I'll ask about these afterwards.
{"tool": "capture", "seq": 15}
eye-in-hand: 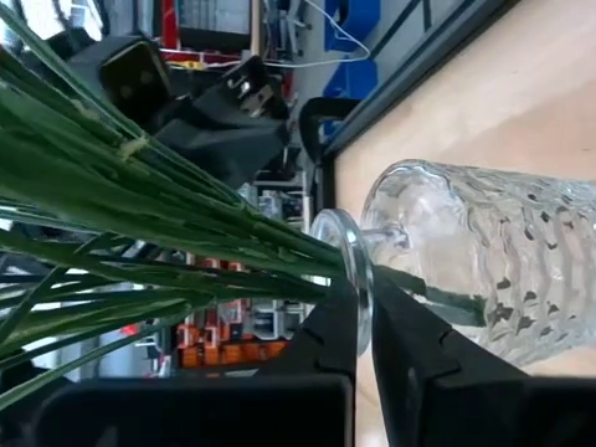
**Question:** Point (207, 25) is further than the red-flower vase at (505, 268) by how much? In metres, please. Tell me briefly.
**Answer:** The gap is 2.09 metres.

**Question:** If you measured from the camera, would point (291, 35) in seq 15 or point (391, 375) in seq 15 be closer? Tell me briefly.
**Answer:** The closer one is point (391, 375) in seq 15.

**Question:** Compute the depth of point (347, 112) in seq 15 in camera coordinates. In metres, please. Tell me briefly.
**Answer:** Its depth is about 0.58 metres.

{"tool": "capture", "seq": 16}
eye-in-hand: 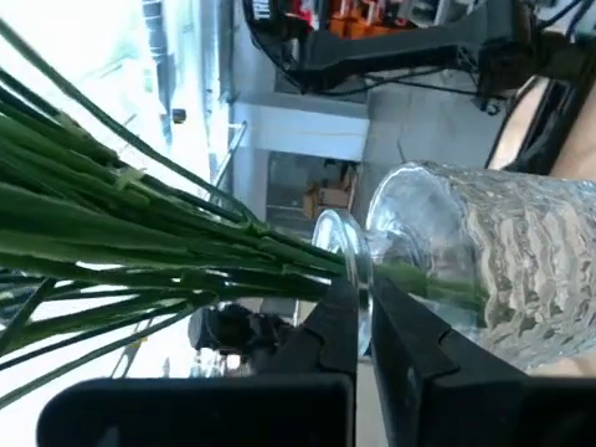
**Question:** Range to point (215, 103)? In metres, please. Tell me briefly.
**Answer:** I'd say 5.24 metres.

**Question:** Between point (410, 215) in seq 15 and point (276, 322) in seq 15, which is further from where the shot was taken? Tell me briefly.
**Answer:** Point (276, 322) in seq 15 is further.

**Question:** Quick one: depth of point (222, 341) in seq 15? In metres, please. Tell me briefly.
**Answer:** I'd estimate 2.26 metres.

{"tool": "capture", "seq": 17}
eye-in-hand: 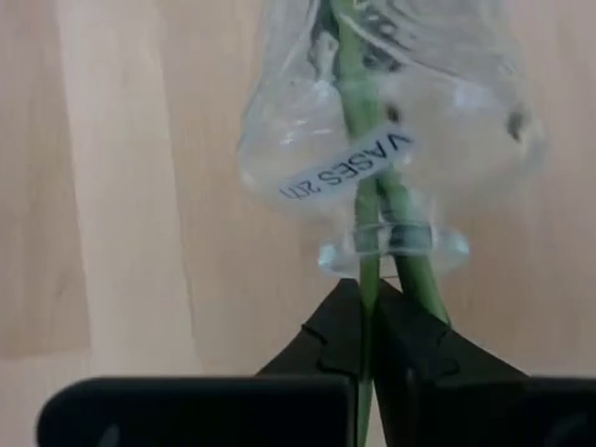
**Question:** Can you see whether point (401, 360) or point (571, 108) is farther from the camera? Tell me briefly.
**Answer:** The more distant is point (571, 108).

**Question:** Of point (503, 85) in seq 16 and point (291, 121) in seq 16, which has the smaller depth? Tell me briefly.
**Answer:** Closer: point (503, 85) in seq 16

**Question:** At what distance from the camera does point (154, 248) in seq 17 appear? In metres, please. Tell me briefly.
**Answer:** About 0.16 metres.

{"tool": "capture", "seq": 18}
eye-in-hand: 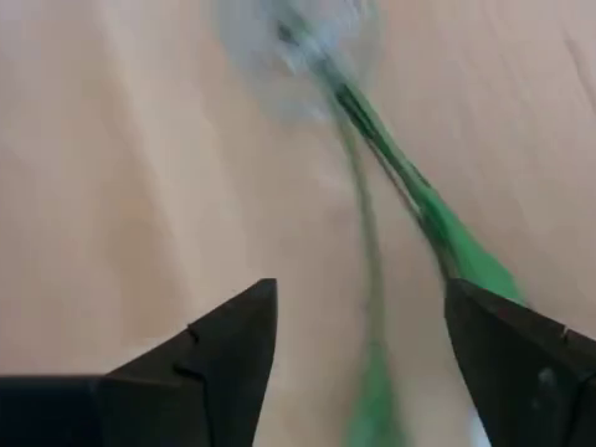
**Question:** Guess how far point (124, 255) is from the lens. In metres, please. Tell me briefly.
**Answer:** I'd estimate 0.24 metres.

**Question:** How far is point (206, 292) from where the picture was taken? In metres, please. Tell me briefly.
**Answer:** Depth: 0.23 metres.

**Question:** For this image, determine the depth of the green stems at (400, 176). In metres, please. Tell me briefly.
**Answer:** It's 0.21 metres away.

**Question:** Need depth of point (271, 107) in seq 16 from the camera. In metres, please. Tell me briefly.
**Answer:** I'd say 5.61 metres.

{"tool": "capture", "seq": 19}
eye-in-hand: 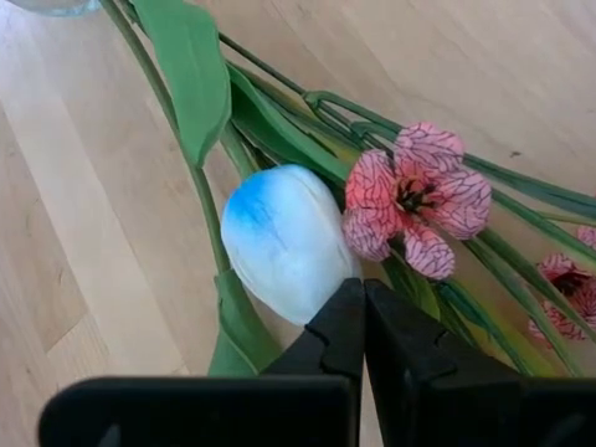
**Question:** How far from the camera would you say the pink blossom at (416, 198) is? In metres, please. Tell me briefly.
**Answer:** Around 0.11 metres.

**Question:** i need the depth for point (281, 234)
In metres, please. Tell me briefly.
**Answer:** 0.12 metres from the camera.

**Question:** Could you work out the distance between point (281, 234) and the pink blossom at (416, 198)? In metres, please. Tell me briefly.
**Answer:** Approximately 0.04 metres.

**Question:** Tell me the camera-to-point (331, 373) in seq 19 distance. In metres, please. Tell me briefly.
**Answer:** Maybe 0.06 metres.

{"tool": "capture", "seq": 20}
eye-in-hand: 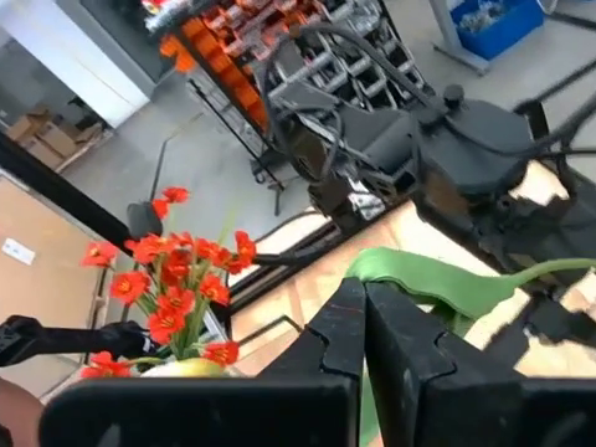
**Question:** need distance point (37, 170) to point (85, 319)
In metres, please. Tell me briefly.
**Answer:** Roughly 2.78 metres.

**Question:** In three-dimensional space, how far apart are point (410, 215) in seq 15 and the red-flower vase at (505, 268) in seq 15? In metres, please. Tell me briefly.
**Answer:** Straight line: 0.04 metres.

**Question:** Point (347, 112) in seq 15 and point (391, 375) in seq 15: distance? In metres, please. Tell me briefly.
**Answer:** Roughly 0.54 metres in a straight line.

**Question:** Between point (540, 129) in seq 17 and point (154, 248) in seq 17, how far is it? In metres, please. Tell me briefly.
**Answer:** ~0.15 metres

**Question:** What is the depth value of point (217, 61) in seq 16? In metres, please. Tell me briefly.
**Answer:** Maybe 5.02 metres.

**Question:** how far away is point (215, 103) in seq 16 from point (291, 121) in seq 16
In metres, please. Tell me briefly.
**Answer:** ~1.06 metres

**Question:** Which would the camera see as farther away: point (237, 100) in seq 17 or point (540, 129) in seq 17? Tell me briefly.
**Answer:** Looks like point (237, 100) in seq 17.

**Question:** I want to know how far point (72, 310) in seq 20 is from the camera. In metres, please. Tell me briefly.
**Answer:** It's 3.02 metres away.

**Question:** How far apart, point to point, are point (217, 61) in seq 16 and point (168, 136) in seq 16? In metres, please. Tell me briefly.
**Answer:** Just about 1.30 metres.

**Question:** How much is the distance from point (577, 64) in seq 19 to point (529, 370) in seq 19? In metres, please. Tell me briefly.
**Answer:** Straight line: 0.09 metres.

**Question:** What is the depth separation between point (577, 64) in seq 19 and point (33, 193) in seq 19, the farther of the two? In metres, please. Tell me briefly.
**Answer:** Just about 0.13 metres.

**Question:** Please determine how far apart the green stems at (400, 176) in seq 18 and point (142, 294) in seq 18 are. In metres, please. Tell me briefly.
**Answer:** Just about 0.16 metres.

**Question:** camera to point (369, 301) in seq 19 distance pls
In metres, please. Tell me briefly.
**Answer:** Looks like 0.09 metres.

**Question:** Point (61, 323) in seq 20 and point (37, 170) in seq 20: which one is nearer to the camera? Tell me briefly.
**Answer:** Point (37, 170) in seq 20 sits closer.

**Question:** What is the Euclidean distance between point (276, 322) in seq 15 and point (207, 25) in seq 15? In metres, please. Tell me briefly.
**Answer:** Around 1.66 metres, point to point.

